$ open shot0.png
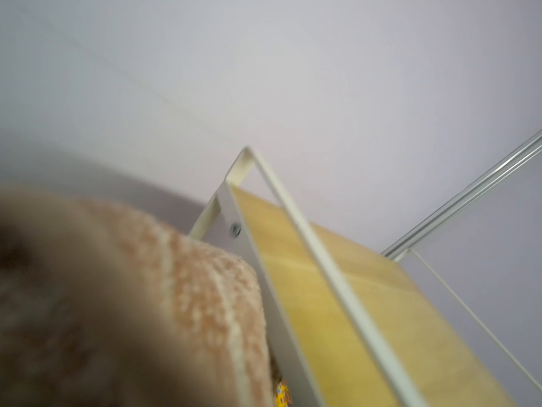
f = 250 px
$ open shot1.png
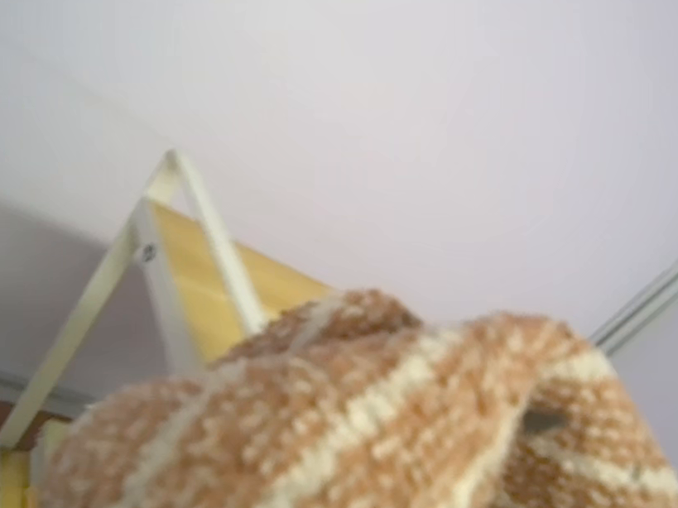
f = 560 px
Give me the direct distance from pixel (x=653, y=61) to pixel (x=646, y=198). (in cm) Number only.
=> 17.2
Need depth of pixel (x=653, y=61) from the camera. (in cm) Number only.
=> 61.8
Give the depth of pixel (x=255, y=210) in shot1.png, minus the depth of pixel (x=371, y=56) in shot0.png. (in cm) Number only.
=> 12.1
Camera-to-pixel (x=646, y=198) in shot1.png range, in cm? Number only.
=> 72.8
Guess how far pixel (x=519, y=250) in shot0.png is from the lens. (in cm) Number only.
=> 66.0
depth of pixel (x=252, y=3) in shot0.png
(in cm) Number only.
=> 31.5
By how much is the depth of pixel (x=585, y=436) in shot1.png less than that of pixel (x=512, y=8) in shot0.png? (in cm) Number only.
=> 38.7
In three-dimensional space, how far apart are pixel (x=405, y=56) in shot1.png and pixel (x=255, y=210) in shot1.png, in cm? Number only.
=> 18.8
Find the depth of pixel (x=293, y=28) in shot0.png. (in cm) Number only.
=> 35.1
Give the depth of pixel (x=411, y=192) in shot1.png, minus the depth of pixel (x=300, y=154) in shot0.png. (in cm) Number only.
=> 12.2
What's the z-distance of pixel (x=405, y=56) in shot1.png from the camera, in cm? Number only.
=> 52.2
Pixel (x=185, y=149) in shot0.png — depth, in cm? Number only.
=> 37.6
